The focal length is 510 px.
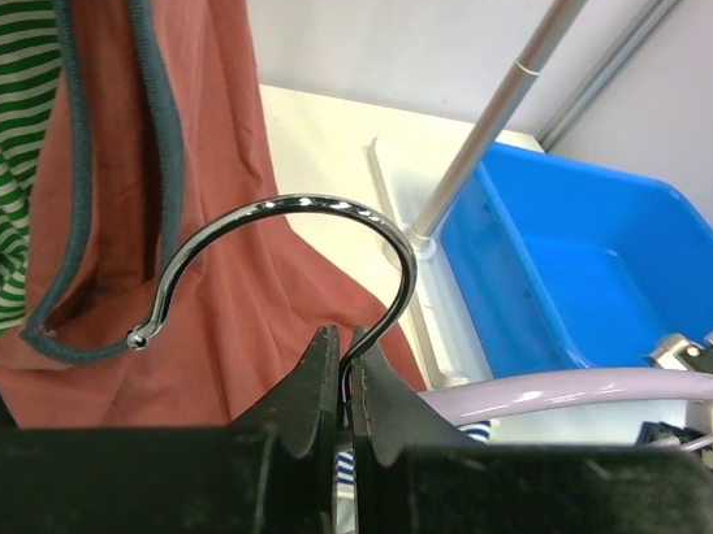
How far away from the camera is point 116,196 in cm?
23.4

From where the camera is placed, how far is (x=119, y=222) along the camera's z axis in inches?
9.59

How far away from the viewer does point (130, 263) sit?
26.2 cm

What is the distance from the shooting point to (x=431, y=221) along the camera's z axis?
55.9cm

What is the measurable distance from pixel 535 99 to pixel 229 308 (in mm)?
746

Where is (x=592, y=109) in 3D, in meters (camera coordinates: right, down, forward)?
(0.418, -0.279, 0.911)

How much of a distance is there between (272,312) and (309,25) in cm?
43.1

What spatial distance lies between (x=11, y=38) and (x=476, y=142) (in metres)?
0.371

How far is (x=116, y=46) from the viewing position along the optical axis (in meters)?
0.184

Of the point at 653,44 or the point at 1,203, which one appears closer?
the point at 1,203

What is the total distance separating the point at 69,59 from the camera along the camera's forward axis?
0.578 feet

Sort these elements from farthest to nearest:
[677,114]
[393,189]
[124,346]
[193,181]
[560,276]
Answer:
[677,114], [560,276], [393,189], [193,181], [124,346]

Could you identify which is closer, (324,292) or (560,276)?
(324,292)

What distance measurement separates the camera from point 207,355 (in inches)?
14.13

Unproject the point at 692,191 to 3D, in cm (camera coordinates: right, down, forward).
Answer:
(49.3, -11.0, 75.3)

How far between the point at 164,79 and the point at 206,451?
183 mm

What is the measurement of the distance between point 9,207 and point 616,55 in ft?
2.983

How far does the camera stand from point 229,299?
0.373m

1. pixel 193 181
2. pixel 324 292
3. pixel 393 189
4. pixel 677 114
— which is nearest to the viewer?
pixel 193 181

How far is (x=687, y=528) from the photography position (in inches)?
1.18

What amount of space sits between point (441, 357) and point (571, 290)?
28.3cm

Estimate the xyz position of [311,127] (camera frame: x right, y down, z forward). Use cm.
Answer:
(-6.2, -19.0, 69.7)

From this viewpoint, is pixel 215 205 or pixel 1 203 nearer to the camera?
pixel 1 203
